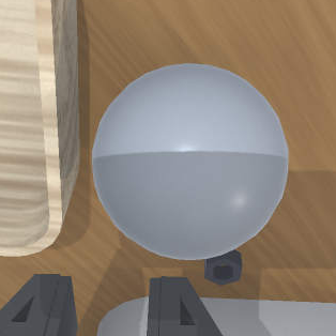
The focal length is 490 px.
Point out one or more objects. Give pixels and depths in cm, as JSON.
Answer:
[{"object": "nut", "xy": [224, 271], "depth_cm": 18.3}, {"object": "ball", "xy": [190, 161], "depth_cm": 10.1}]

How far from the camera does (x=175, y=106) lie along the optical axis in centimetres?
10.4

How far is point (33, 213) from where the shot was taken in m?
0.156

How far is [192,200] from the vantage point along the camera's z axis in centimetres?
10.2

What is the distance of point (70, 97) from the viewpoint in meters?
0.130

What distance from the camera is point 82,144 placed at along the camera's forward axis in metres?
0.154

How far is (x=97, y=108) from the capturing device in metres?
0.146

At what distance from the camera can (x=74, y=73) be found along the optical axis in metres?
0.133
